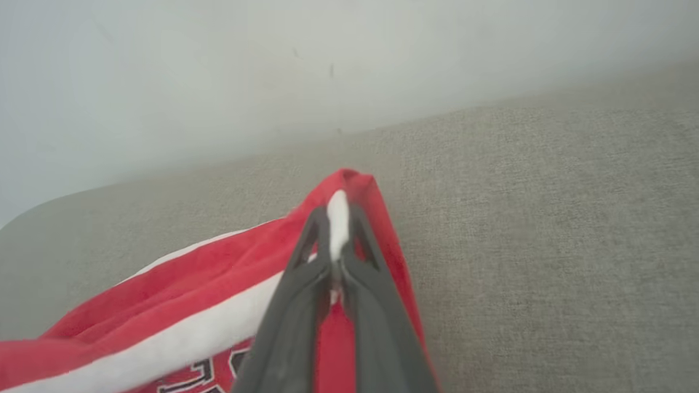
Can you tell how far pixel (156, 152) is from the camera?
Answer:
23.6 inches
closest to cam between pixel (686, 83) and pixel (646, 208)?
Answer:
Pixel (646, 208)
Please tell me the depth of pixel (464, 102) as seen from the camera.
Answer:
17.5 inches
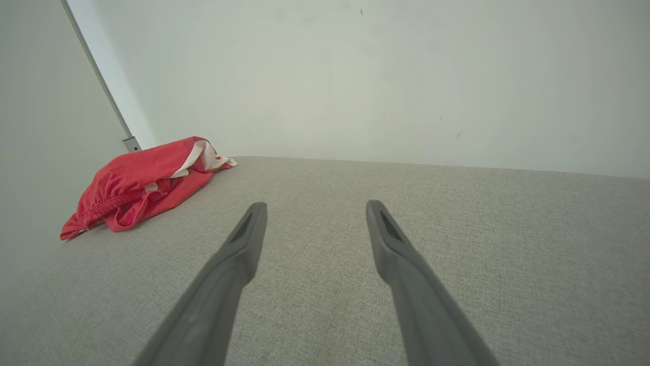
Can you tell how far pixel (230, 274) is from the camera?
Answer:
3.0 inches
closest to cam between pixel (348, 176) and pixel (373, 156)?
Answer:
Pixel (348, 176)
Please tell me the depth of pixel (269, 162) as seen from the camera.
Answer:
20.8 inches
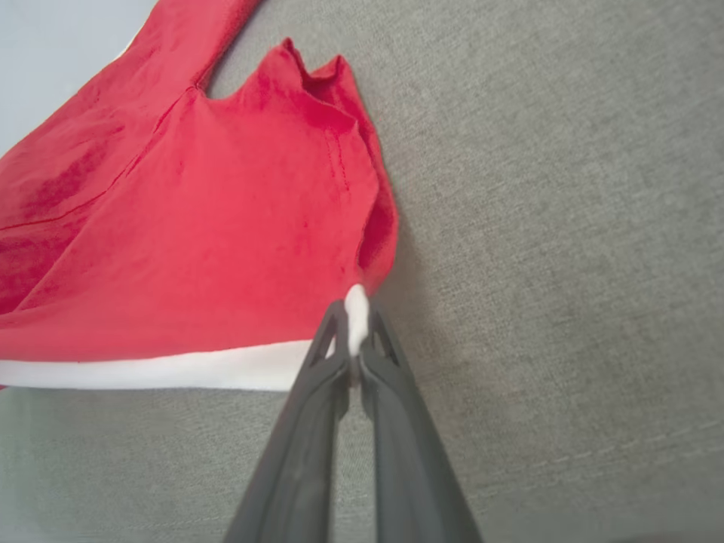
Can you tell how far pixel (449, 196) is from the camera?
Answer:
5.2 inches
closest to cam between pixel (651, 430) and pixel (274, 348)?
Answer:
Pixel (651, 430)
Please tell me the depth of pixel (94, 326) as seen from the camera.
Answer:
8.3 inches
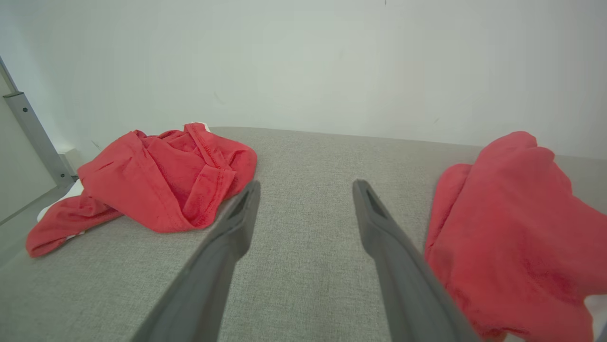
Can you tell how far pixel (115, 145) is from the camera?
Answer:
11.0 inches
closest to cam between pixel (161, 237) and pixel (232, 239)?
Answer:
Pixel (232, 239)
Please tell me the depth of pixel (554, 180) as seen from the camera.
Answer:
8.7 inches
